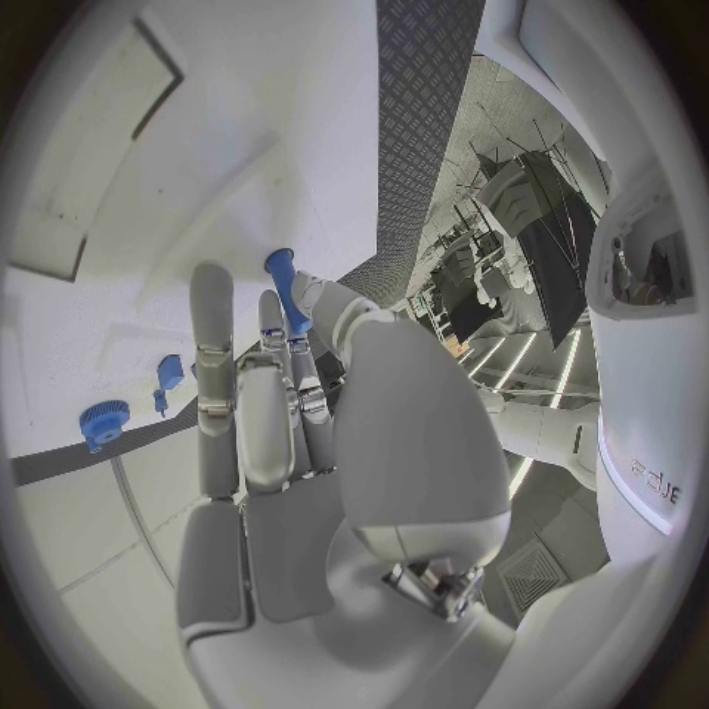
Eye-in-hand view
Which is closer to where the photo was taken from, the spot at (291, 201) or the spot at (455, 310)?
=> The spot at (291, 201).
Please report how much more distance separates the camera from the spot at (440, 310) than from the spot at (309, 220). (Unit: mm)
=> 2598 mm.
Estimate the distance that separates the spot at (309, 220) and the spot at (440, 310). (Unit: mm)
=> 2979 mm.
Of the spot at (505, 421) and the spot at (449, 238), which has the smaller depth?
=> The spot at (505, 421).
Estimate depth: the spot at (327, 231). (Unit: mm)
=> 128 mm.
